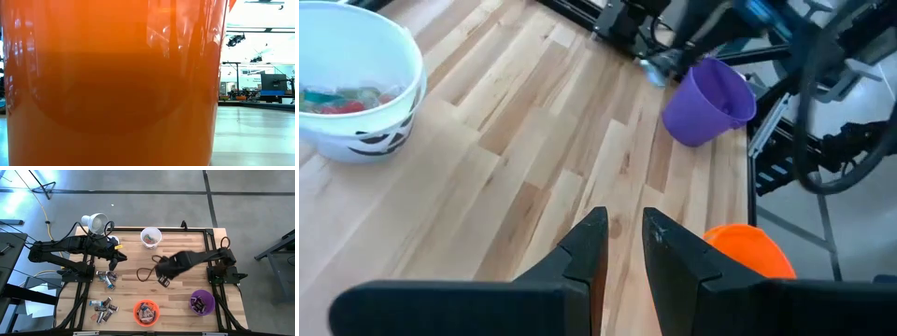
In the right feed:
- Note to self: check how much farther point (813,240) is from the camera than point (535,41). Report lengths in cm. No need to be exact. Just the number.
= 136
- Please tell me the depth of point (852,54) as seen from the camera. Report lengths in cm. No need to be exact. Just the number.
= 55
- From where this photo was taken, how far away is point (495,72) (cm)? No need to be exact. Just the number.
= 50
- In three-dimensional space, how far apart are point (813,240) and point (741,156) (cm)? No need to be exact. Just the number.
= 174
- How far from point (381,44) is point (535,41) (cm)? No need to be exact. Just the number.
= 28
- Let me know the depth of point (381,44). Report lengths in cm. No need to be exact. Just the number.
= 34
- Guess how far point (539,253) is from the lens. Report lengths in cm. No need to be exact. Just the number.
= 39
